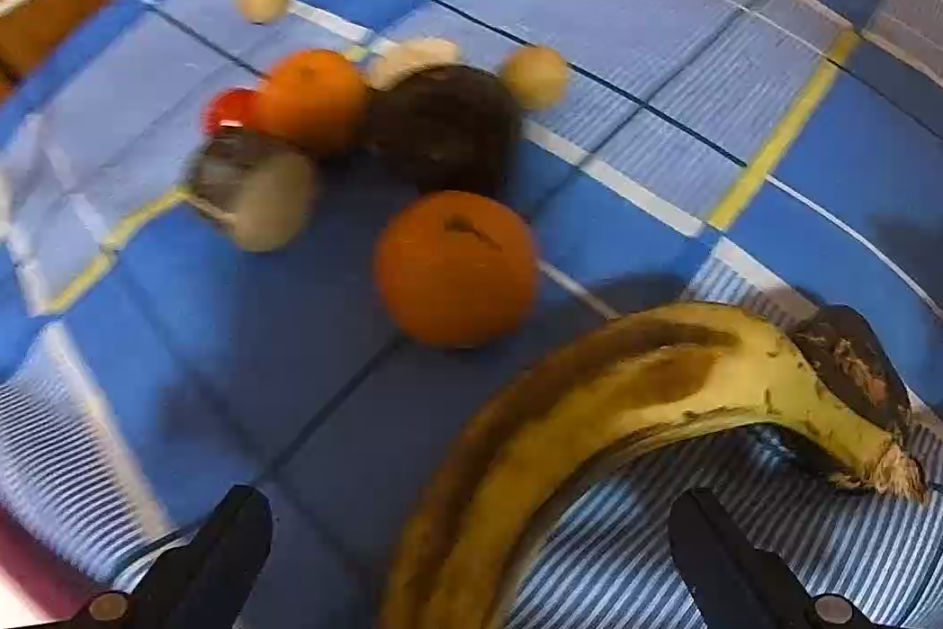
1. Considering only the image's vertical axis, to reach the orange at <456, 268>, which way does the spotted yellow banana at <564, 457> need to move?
Up.
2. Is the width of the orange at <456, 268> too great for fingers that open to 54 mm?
No.
